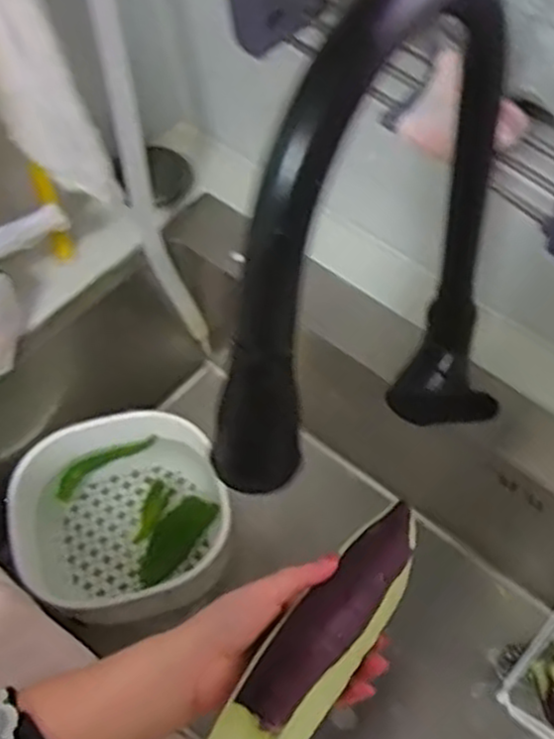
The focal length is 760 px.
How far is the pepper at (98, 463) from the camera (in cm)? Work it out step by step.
Edge pixels: (58, 499), (155, 435)
Real size: about 11.8 cm
Apparent size = sqrt((155 - 58)^2 + (499 - 435)^2) = 116 px
Depth = focal length * real size / apparent size = 760 * 11.8 / 116 = 77.3 cm
